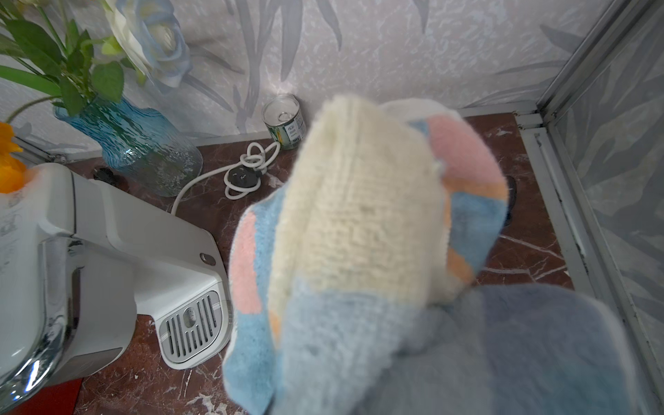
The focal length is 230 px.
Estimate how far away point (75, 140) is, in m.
0.595
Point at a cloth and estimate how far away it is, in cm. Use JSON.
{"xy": [358, 254], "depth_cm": 4.4}
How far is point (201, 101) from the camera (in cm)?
48.0
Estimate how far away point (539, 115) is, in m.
0.423
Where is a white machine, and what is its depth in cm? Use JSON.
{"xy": [100, 258], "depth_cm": 22.3}
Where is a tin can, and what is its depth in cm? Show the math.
Pixel: (282, 114)
Edges: (268, 130), (301, 114)
Size in pixels = sqrt((301 - 268)^2 + (130 - 114)^2) = 37 px
True size ≈ 6.7 cm
Distance = focal length * true size / size in pixels = 230 * 6.7 / 37 = 41.6 cm
